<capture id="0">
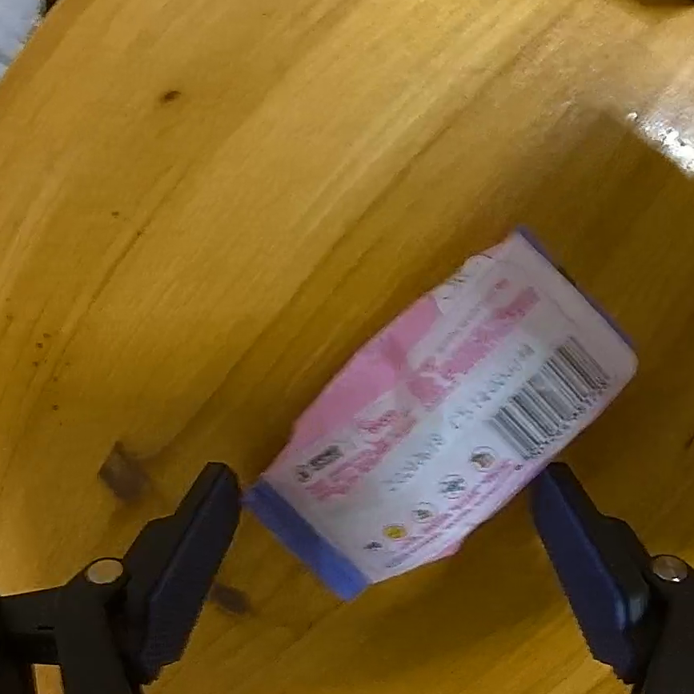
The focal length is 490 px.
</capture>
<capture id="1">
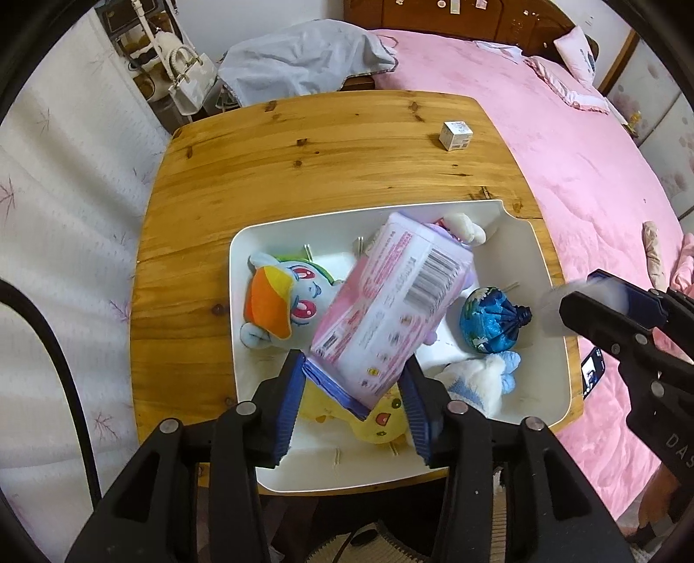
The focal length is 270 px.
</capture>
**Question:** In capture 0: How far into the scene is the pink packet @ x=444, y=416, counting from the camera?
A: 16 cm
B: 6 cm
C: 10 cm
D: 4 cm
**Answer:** C: 10 cm

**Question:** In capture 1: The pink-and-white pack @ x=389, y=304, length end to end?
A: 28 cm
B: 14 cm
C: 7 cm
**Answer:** C: 7 cm

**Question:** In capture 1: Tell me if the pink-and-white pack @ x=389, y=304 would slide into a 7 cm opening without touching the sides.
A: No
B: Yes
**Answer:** B: Yes

